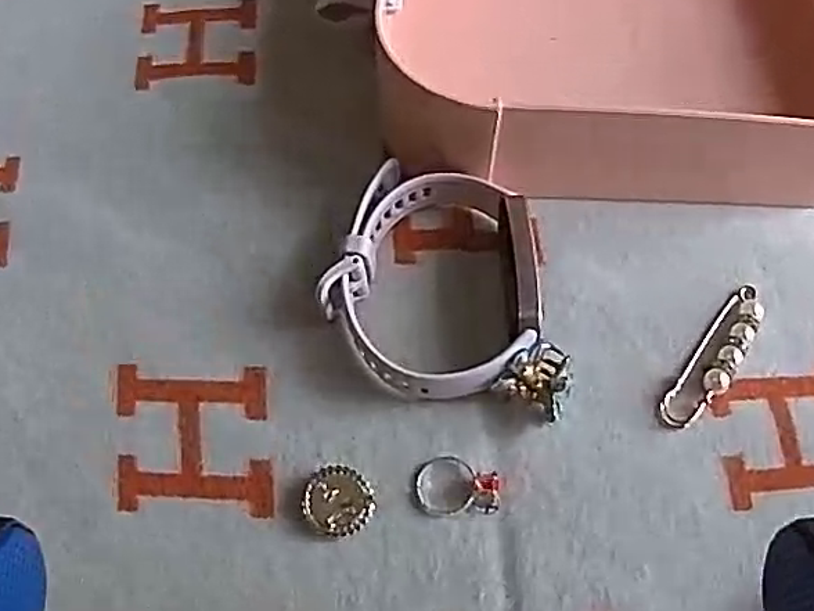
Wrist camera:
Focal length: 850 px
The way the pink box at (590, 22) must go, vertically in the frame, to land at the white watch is down.
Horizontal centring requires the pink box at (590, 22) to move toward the left.
